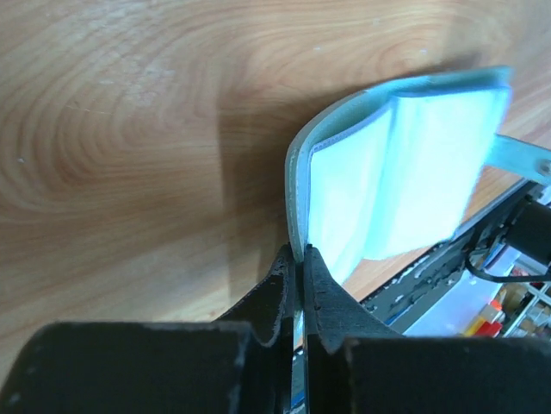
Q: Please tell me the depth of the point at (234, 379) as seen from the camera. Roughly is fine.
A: Measured from the camera, the point at (234, 379) is 3 centimetres away.
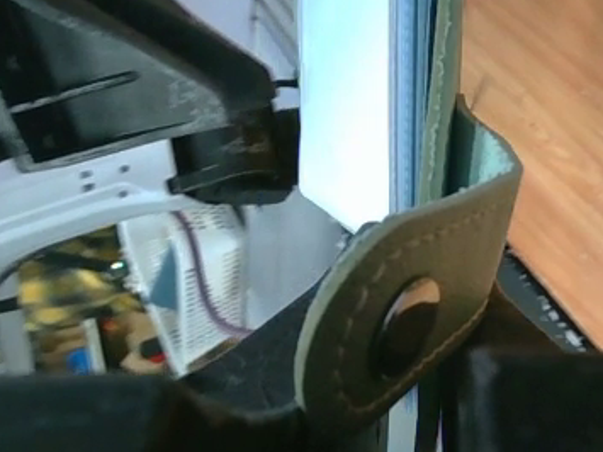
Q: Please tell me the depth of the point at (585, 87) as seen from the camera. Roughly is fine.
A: Measured from the camera, the point at (585, 87) is 34 centimetres away.
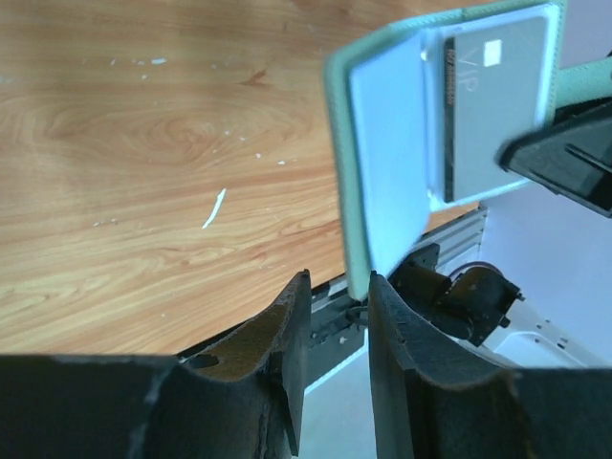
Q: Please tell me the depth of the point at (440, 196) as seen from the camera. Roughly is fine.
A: Measured from the camera, the point at (440, 196) is 22 centimetres away.
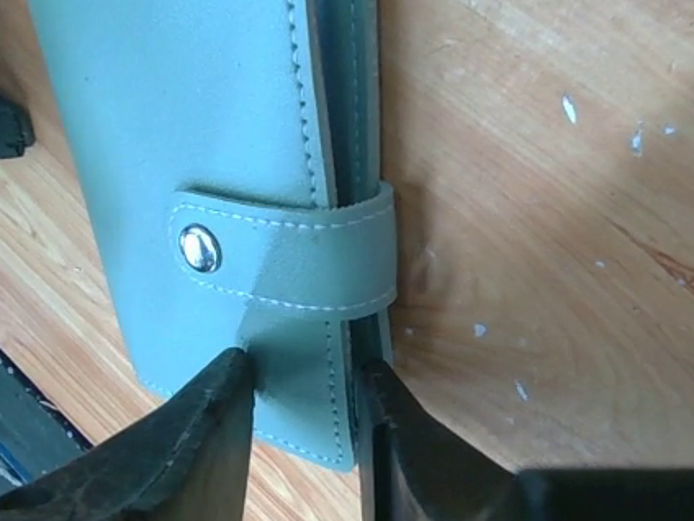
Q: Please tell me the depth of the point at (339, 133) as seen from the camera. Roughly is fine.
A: Measured from the camera, the point at (339, 133) is 12 centimetres away.
